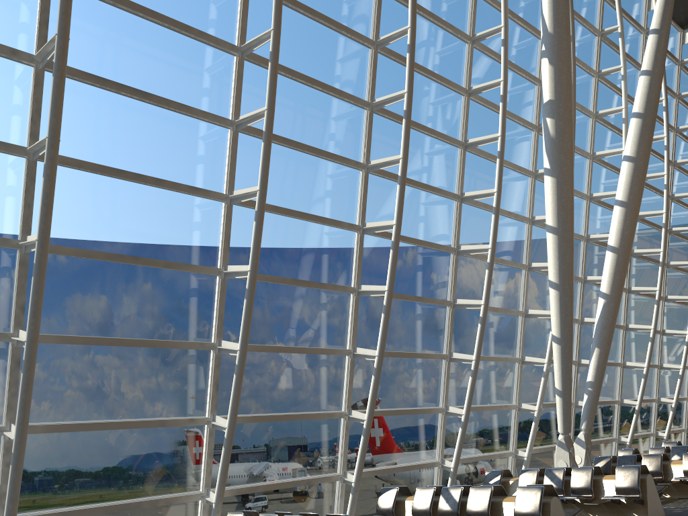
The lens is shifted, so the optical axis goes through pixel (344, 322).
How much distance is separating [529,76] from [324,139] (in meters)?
6.55

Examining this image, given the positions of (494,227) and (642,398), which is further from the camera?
(642,398)

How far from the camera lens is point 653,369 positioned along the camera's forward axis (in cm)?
1927

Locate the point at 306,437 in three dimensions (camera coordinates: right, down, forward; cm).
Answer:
(-64, 197, 1011)

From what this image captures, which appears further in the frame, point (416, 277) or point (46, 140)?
point (416, 277)

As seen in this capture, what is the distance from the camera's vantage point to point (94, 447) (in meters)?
7.82

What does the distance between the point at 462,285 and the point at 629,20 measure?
10.8 meters

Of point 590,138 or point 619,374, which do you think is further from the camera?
point 619,374

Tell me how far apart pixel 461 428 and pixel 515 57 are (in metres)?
8.56

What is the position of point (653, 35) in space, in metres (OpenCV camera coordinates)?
(7.57, -7.01, 14.50)

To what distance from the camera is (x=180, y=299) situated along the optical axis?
853 centimetres

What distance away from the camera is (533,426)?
13726 millimetres

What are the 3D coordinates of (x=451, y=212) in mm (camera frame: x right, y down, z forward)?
(2254, -2292, 12379)

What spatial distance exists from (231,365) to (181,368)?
815 mm

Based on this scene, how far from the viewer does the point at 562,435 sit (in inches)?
498

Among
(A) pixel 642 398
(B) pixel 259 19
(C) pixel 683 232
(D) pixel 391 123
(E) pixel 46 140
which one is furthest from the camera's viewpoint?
(C) pixel 683 232

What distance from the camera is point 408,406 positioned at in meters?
11.7

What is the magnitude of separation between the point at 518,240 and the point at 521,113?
296 cm

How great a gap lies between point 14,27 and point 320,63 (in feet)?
15.3

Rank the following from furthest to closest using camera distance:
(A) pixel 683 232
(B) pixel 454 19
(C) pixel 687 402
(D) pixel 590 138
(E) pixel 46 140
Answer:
(C) pixel 687 402
(A) pixel 683 232
(D) pixel 590 138
(B) pixel 454 19
(E) pixel 46 140

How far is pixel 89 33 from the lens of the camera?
758 cm

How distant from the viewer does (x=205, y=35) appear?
8.54 meters

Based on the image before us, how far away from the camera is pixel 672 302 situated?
19.9 metres
